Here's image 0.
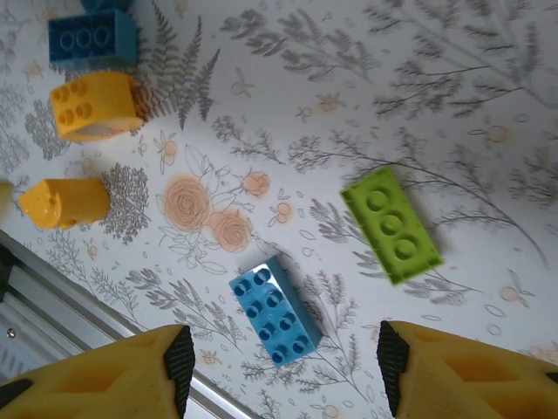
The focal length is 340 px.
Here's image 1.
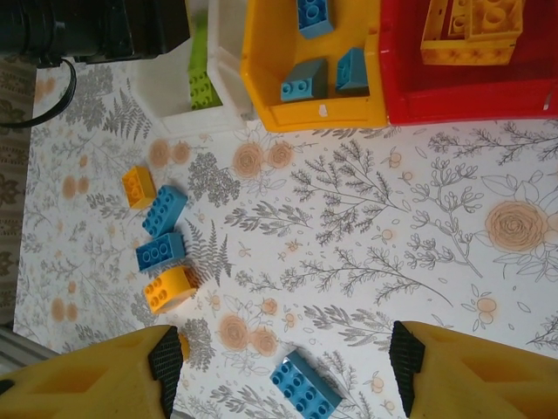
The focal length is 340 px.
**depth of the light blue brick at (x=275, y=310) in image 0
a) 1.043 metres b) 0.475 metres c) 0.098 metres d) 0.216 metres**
d)

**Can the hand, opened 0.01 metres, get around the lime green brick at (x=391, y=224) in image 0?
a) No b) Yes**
a)

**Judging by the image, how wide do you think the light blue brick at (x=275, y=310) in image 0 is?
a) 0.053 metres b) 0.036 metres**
b)

